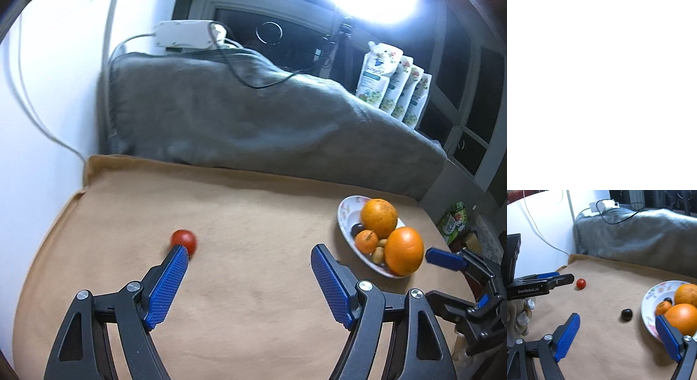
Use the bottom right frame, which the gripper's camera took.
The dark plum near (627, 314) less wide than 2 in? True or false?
true
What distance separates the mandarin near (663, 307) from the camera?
roughly 8.0 in
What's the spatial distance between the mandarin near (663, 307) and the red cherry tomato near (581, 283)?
roughly 9.7 in
